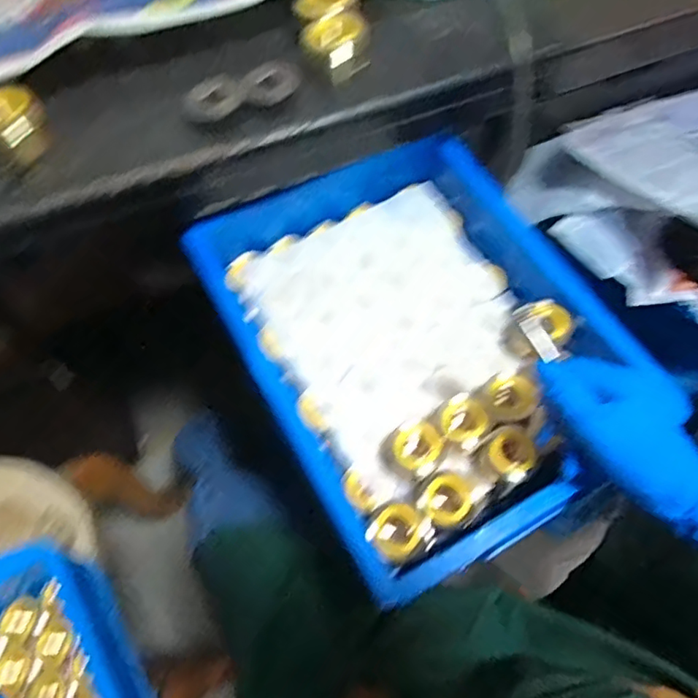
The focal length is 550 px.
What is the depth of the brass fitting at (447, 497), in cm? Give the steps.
Opposite edges: (447, 472), (447, 529)
True size ~ 4.1 cm
Size in the image = 529 - 472 = 57 px
Distance from the camera = focal length * true size / size in the image = 550 * 4.1 / 57 = 39.6 cm
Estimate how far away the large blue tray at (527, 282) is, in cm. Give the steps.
Opposite edges: (337, 170), (537, 526)
True size ~ 34.4 cm
Size in the image = sqrt((537 - 337)**2 + (526 - 170)**2) = 408 px
Distance from the camera = focal length * true size / size in the image = 550 * 34.4 / 408 = 46.4 cm
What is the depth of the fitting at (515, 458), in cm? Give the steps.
Opposite edges: (513, 426), (513, 483)
True size ~ 4.3 cm
Size in the image = 483 - 426 = 57 px
Distance from the camera = focal length * true size / size in the image = 550 * 4.3 / 57 = 41.5 cm
